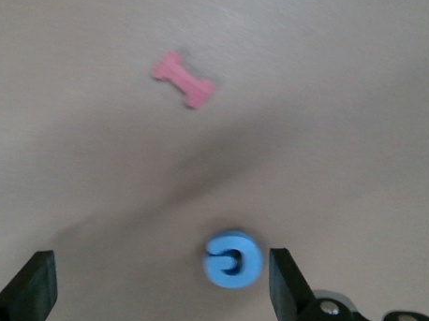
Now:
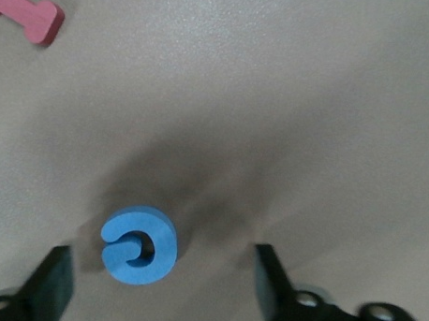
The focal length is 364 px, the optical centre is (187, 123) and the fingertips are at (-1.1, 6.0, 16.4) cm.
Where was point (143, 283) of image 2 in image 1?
[230, 287]
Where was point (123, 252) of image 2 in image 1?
[220, 262]
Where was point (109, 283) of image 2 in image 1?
[200, 282]
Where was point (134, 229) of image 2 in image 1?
[232, 248]
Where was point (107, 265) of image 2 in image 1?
[207, 270]
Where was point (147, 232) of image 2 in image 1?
[240, 251]
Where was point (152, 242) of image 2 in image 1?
[242, 259]
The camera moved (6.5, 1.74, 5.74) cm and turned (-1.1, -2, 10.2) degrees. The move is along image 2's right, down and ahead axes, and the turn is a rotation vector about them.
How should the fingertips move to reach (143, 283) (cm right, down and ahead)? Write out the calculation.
Same point in image 1: (230, 287)
Lens distortion: small
Without the rotation = (230, 287) rotated by (1.1, 2, -10.2) degrees = (270, 268)
Shift in x = 270 − 143 = 127 px
Pixels from centre = 270 − 187 = 83 px
Depth = (focal length × move right − pixels from centre × move ahead) / shift = (364 × 6.5 − 83 × 5.74) / 127 = (2366 − 476.42) / 127 = 1889.58 / 127 = 14.9 cm
Right of the camera = (x − centre x) × depth / focal length = (143 − 187) × 14.9 / 364 = -1.8 cm
Down from the camera = (y − centre y) × depth / focal length = (283 − 123) × 14.9 / 364 = 6.5 cm
Offset = (right, down, depth) − fingertips = (-1.8, 6.5, 14.9) − (-1.1, 6.0, 16.4) = (-0.7, 0.5, -1.5) cm
Is that point where the fingertips would close? yes
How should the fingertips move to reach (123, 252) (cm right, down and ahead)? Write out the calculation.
Same point in image 1: (220, 262)
Lens distortion: small
Without the rotation = (220, 262) rotated by (1.1, 2, -10.2) degrees = (256, 246)
Shift in x = 256 − 123 = 133 px
Pixels from centre = 256 − 187 = 69 px
Depth = (focal length × move right − pixels from centre × move ahead) / shift = (364 × 6.5 − 69 × 5.74) / 133 = (2366 − 396.06) / 133 = 1969.94 / 133 = 14.8 cm
Right of the camera = (x − centre x) × depth / focal length = (123 − 187) × 14.8 / 364 = -2.6 cm
Down from the camera = (y − centre y) × depth / focal length = (252 − 123) × 14.8 / 364 = 5.2 cm
Offset = (right, down, depth) − fingertips = (-2.6, 5.2, 14.8) − (-1.1, 6.0, 16.4) = (-1.5, -0.8, -1.6) cm
Is that point where the fingertips would close? yes
